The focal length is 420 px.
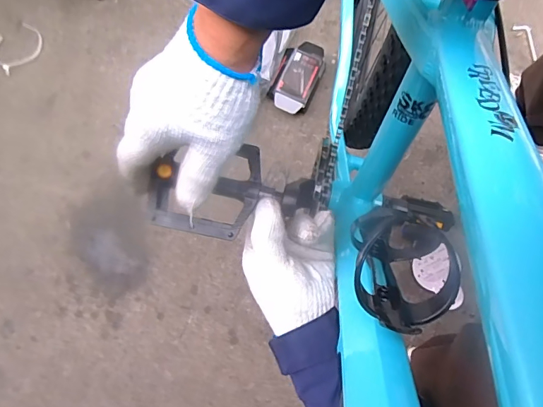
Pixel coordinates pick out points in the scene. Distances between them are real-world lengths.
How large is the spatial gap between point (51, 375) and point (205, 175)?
74.2 centimetres

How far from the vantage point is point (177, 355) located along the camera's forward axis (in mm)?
846

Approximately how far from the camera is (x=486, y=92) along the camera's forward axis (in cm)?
21.2

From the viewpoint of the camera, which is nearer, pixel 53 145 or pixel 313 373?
pixel 313 373

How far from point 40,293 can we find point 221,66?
819 millimetres

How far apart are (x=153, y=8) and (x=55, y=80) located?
0.897ft

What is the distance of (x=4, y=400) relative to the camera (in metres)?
0.873

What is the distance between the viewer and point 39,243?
92.5 centimetres

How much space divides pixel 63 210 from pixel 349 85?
685 mm

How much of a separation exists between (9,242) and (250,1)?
2.902 ft

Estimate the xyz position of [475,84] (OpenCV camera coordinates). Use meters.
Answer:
(0.113, -0.065, 0.219)

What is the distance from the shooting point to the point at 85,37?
1041 millimetres

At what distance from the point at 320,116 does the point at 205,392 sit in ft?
1.967

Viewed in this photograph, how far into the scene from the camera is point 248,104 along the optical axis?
11.48 inches

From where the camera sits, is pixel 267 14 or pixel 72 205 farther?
pixel 72 205

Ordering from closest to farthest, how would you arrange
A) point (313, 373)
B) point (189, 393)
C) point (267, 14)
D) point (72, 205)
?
1. point (267, 14)
2. point (313, 373)
3. point (189, 393)
4. point (72, 205)

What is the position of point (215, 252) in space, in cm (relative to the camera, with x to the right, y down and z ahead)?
(-11.1, 10.0, 88.2)

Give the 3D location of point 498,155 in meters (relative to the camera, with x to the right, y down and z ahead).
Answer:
(0.104, -0.022, 0.181)

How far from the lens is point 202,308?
0.854 m

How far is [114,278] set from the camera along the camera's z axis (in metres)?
0.898

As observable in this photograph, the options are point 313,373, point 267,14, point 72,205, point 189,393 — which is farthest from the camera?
point 72,205

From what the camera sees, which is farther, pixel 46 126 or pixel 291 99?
pixel 46 126

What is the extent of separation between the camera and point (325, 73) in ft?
2.969
